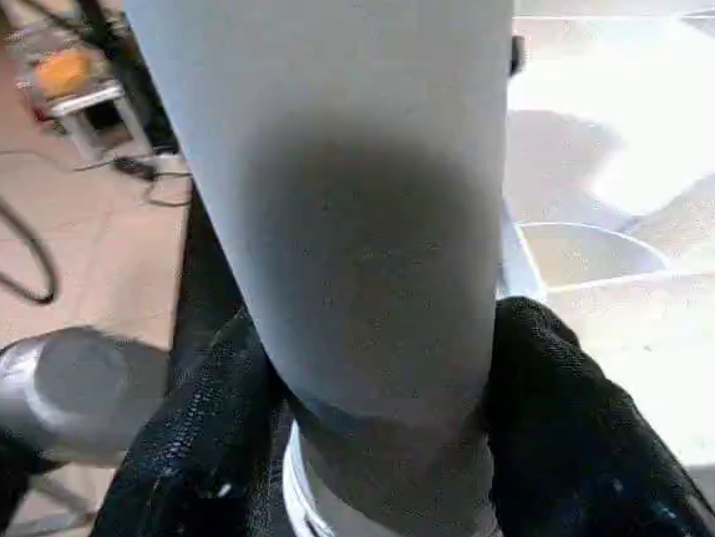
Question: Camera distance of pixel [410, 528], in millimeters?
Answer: Looks like 100 millimeters.

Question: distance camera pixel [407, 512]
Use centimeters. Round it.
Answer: It's about 10 centimeters away.

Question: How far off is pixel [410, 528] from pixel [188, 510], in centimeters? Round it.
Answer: Somewhere around 6 centimeters.

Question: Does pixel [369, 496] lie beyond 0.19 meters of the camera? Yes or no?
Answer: no

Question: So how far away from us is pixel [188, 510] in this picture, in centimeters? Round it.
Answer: The camera is 6 centimeters from pixel [188, 510].

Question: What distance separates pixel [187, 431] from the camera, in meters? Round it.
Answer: That's 0.07 meters.

